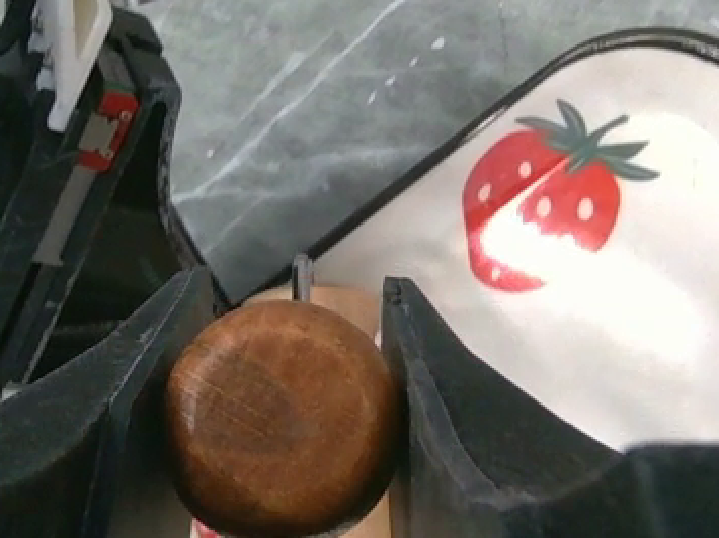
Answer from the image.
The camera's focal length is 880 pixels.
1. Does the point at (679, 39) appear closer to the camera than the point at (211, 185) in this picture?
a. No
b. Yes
b
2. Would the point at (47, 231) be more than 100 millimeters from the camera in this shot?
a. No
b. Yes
b
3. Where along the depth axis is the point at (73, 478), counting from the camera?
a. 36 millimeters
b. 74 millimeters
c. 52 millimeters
b
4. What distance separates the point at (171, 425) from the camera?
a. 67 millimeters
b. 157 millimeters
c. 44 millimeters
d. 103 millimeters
d
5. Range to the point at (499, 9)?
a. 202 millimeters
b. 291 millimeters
b
